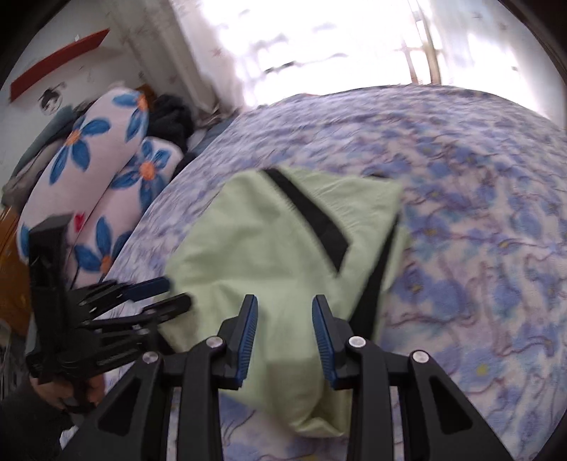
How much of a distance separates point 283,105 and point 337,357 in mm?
974

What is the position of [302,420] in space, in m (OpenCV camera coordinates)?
(0.014, 0.139, 0.130)

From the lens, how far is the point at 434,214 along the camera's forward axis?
0.229 m

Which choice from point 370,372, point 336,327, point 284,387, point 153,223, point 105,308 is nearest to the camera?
point 370,372

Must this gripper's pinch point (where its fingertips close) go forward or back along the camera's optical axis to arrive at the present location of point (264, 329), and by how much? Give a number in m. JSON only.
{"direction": "forward", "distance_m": 0.050}

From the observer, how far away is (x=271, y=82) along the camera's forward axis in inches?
33.99

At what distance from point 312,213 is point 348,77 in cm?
89.8

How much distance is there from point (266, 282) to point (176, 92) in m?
1.201

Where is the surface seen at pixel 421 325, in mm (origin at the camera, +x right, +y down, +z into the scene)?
(130, 77, 166)

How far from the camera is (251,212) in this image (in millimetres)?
296

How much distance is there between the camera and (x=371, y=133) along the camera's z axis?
389mm

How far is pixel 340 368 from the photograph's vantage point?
0.229 feet

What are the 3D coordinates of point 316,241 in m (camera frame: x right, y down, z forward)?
(0.034, -0.003, 0.224)

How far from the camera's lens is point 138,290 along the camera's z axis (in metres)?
0.198

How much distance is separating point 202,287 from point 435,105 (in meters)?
0.706

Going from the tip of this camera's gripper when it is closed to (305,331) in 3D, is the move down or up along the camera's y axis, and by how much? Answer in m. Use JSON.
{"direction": "down", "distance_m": 0.034}

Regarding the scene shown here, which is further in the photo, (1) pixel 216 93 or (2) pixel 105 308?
(1) pixel 216 93

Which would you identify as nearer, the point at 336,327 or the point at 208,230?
the point at 336,327

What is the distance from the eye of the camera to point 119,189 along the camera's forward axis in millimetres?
500

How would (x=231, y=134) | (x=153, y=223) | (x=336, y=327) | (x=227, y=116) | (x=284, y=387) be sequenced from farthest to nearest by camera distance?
(x=227, y=116), (x=231, y=134), (x=153, y=223), (x=284, y=387), (x=336, y=327)

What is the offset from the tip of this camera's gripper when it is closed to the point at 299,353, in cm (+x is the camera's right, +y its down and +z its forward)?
(1.1, 4.7, 2.3)

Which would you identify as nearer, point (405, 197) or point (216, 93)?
point (405, 197)

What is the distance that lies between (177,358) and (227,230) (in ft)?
0.737

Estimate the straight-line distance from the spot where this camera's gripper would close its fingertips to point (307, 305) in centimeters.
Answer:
6.4

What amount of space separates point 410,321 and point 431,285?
0.044m

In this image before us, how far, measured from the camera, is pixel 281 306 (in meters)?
0.195

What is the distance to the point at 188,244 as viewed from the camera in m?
0.279
